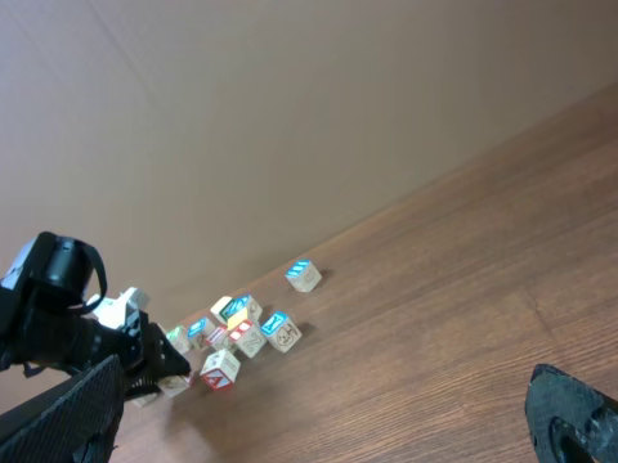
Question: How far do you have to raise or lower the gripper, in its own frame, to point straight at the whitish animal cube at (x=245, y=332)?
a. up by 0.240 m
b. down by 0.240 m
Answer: b

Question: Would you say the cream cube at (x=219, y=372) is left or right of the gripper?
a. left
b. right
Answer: a

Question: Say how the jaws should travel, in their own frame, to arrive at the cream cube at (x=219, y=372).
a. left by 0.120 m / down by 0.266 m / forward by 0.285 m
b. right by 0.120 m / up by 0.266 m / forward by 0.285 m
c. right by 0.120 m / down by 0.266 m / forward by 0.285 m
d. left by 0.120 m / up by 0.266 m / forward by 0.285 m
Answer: a

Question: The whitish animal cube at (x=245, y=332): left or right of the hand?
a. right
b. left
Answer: b

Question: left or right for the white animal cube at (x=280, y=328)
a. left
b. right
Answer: a

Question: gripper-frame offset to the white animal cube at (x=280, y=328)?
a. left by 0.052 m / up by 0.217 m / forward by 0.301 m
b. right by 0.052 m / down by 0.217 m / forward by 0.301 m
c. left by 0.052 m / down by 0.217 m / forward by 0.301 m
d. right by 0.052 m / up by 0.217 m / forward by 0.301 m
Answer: c

